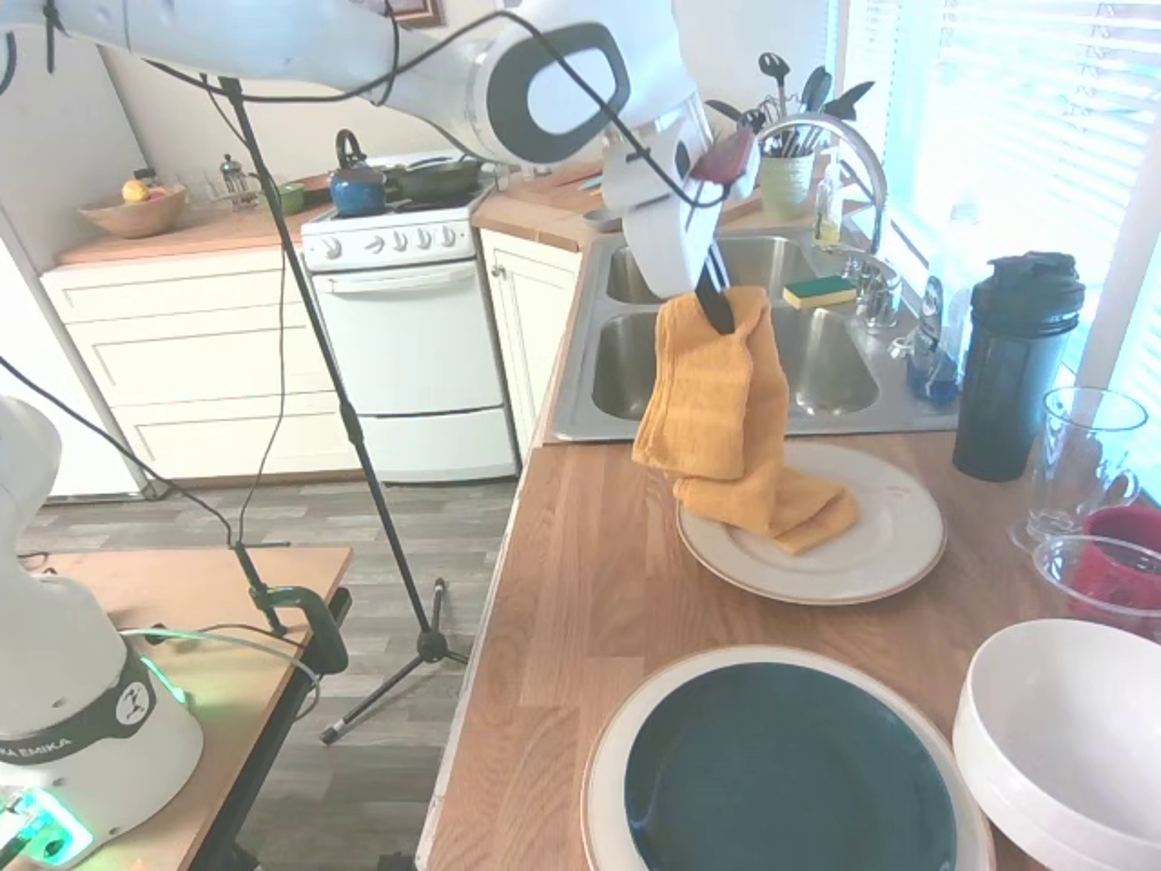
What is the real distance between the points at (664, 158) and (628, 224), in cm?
5.5
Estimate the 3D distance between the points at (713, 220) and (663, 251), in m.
0.109
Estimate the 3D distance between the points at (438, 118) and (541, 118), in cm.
13.9
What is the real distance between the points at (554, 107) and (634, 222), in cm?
10.5
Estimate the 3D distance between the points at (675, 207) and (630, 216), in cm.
3.8
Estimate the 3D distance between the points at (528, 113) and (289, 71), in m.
0.171
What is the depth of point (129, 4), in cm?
39.6
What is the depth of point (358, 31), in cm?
53.8
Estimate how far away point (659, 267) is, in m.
0.570
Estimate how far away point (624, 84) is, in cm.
51.9
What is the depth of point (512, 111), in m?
0.501
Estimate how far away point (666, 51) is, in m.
0.535
